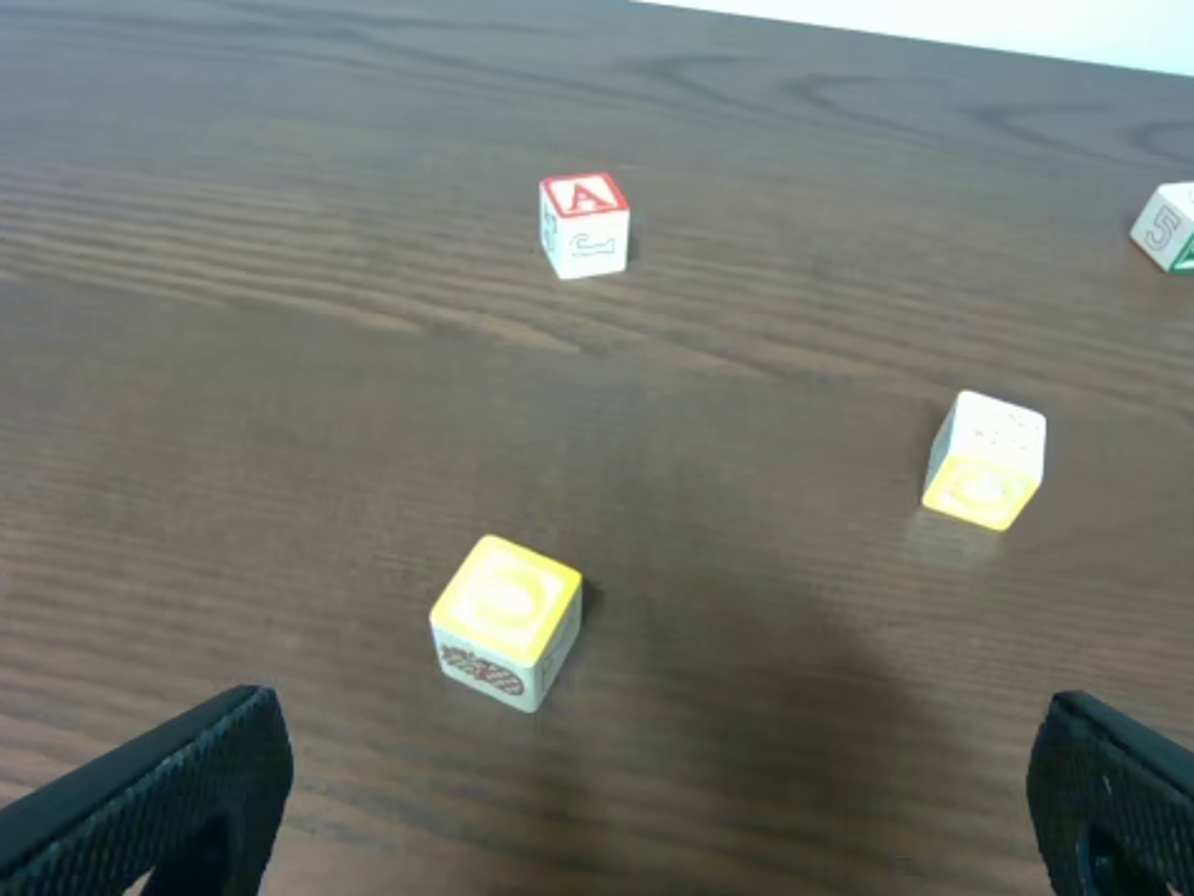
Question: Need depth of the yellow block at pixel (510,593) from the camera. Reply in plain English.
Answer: Somewhere near 209 mm.

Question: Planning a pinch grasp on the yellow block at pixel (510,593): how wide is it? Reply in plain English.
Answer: Maybe 30 mm.

